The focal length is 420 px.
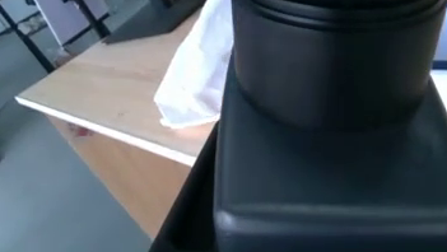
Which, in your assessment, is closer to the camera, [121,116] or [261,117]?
[261,117]

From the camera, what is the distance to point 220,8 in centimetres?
62.0

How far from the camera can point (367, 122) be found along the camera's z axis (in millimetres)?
66

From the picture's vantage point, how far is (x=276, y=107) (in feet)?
0.228

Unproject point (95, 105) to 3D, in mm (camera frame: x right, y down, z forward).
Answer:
(-220, -36, 772)

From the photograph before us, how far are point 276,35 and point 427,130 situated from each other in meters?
0.030

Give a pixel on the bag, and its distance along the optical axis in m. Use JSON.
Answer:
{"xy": [199, 63], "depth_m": 0.583}

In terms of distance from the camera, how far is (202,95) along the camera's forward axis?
0.555 meters

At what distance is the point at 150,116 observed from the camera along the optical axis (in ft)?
2.042

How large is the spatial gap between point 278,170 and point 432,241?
25 mm

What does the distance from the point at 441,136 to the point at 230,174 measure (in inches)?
1.40

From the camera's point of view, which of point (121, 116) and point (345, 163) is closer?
point (345, 163)

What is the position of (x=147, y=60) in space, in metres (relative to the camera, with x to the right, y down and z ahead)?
(-0.149, -0.130, 0.869)

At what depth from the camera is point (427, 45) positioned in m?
0.062

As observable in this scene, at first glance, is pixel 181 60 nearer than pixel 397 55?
No

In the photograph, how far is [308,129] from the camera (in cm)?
6.8

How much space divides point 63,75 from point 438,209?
106.7 cm

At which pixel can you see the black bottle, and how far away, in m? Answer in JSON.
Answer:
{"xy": [340, 167], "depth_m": 0.062}

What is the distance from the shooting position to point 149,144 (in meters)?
0.545
